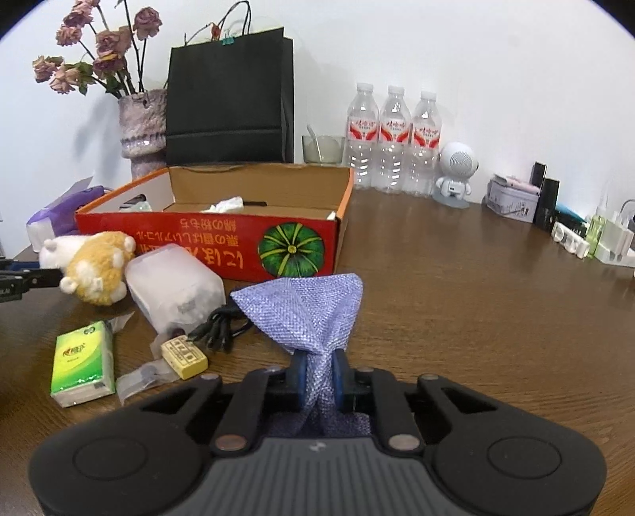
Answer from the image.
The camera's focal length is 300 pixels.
1. Where along the depth axis is the spot at pixel <295, 172>, counting from the camera?
[A] 43 cm
[B] 17 cm
[C] 11 cm
[D] 27 cm
[A]
2. Where along the depth axis is the spot at pixel <269, 314>, counting from the camera?
[A] 7 cm
[B] 14 cm
[C] 10 cm
[B]
3. Where along the depth axis is the spot at pixel <548, 321>, counting from the camera?
[A] 7 cm
[B] 46 cm
[C] 12 cm
[D] 24 cm
[D]
